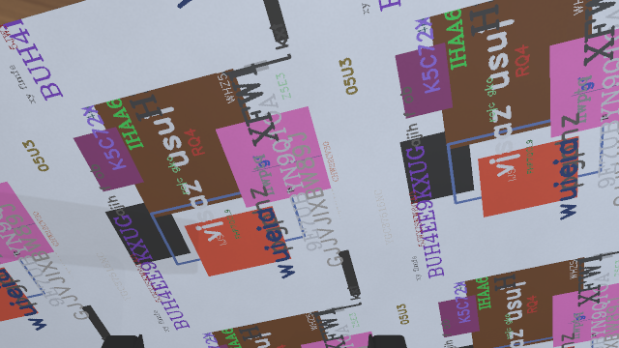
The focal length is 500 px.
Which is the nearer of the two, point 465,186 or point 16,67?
point 16,67

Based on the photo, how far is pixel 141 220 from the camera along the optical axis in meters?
0.170

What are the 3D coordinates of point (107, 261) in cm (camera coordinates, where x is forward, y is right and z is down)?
(17.9, -7.3, 3.2)

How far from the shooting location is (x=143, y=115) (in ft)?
0.494

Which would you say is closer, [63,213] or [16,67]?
[16,67]

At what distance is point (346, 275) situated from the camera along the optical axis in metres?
0.185

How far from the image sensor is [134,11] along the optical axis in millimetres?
135

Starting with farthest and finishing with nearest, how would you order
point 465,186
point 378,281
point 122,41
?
point 378,281, point 465,186, point 122,41

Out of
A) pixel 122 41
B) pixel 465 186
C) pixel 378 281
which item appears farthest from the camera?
pixel 378 281

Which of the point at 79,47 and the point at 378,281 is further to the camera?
the point at 378,281

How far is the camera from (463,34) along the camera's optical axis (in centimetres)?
14.0

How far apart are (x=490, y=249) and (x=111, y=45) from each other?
0.143 meters

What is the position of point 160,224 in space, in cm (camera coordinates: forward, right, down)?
(17.1, -5.2, 1.8)

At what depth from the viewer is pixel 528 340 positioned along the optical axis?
0.205m

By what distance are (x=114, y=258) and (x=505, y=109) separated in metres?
0.142

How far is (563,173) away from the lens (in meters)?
0.164

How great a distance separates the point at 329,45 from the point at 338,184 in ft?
0.152

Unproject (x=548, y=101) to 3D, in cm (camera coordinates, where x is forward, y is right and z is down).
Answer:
(15.1, 7.3, -2.2)

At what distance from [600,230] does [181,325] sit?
16.1cm

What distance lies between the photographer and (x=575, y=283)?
18.9 cm

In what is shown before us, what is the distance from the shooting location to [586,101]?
0.151m

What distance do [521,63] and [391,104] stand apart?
3.9cm

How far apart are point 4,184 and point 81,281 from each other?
0.045m
